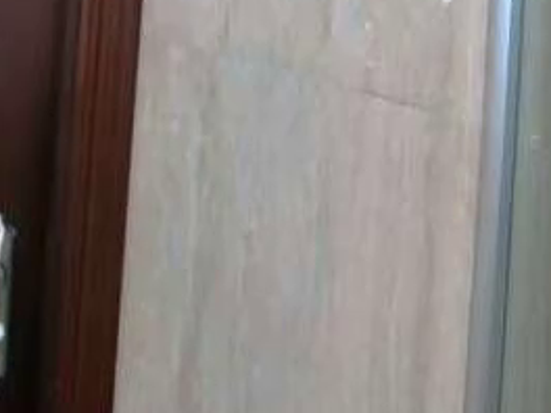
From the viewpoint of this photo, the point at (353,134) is 0.873 meters away.
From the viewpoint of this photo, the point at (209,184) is 0.793 meters away.
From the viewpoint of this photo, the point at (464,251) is 0.940 meters away.
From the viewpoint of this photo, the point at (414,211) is 0.907 meters away.
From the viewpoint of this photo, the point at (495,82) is 0.956 meters away.
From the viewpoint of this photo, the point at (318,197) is 0.849 meters away.
